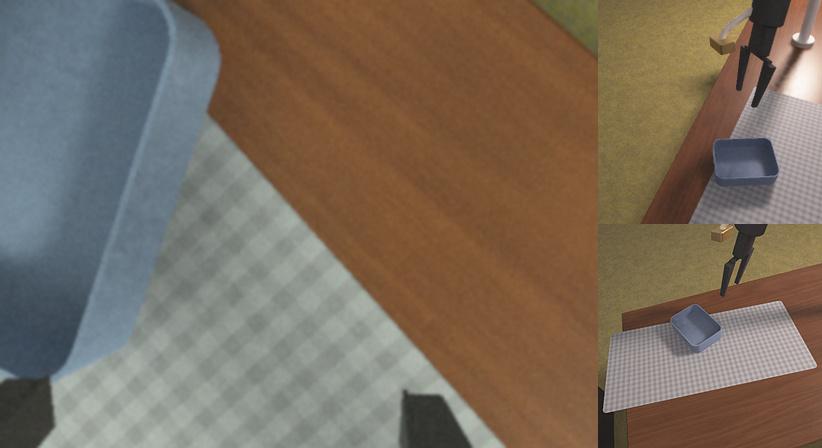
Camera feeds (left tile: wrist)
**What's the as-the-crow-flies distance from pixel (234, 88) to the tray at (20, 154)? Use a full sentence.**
Pixel (234, 88) and the tray at (20, 154) sit about 93 millimeters from each other.

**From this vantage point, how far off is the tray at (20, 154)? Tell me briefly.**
The camera depth at the tray at (20, 154) is 256 millimeters.

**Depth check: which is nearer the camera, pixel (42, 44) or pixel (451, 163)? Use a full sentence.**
Of pixel (451, 163) and pixel (42, 44), the one nearer the lens is pixel (451, 163).

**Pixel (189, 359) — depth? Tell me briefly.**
The depth of pixel (189, 359) is 246 millimeters.

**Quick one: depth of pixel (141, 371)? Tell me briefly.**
The z-distance from the camera to pixel (141, 371) is 252 millimeters.

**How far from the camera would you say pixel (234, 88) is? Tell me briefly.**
The z-distance from the camera to pixel (234, 88) is 233 millimeters.

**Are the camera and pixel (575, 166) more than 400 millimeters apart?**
No

